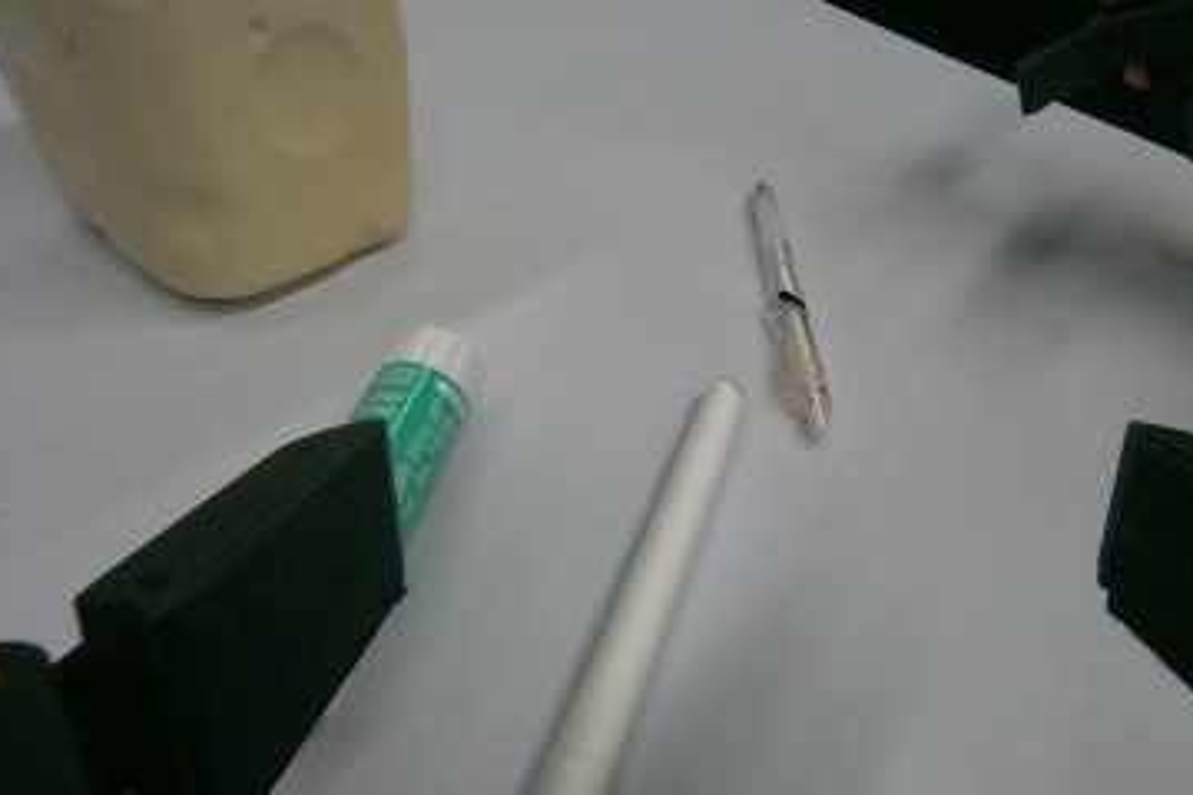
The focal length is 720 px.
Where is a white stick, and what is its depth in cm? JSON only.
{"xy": [581, 763], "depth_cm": 14.4}
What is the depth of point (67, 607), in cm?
15.1
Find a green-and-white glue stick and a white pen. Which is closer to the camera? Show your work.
Green-and-white glue stick: pixel (419, 395), depth ~ 17.7 cm
White pen: pixel (800, 382), depth ~ 23.8 cm
Compare the depths: 17.7 < 23.8
Answer: green-and-white glue stick
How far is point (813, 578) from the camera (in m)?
0.20
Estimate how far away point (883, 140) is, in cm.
40.7
